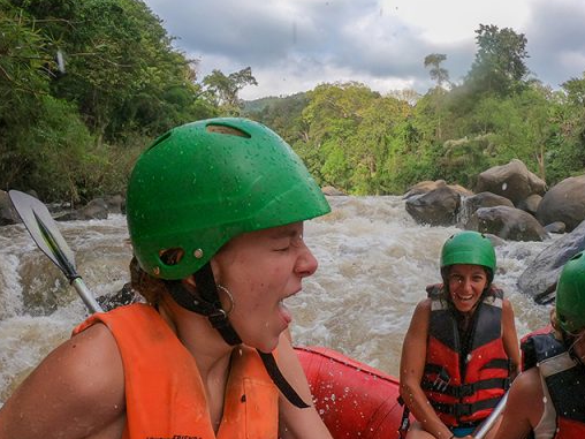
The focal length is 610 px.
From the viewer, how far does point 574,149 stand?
25.4m

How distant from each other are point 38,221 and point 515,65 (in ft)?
130

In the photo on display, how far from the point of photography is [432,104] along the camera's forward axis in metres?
41.3

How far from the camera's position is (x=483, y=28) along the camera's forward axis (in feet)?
128

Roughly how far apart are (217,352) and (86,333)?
307 millimetres

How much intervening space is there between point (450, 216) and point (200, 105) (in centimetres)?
1299

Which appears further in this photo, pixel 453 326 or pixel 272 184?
pixel 453 326

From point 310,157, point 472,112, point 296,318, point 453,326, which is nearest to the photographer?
point 453,326

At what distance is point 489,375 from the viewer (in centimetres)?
360

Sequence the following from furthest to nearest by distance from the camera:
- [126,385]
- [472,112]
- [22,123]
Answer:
[472,112], [22,123], [126,385]

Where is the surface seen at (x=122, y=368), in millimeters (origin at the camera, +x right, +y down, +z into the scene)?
(-360, 318, 1345)

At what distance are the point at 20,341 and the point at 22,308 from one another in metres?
1.18

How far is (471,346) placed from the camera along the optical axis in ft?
11.9

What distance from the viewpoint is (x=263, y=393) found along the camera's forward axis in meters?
1.58

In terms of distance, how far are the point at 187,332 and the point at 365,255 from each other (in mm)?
10626

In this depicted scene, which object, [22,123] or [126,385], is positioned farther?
[22,123]

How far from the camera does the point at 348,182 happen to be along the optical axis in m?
47.0

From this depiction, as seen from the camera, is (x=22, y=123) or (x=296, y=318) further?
(x=22, y=123)

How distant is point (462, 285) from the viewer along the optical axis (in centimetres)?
364

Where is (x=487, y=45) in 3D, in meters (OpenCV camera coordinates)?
(12.61, -11.24, 38.85)

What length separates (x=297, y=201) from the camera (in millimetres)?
1379

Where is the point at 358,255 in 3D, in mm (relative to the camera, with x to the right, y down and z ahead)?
(1305, 699, 11952)

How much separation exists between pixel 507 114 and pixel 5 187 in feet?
81.8
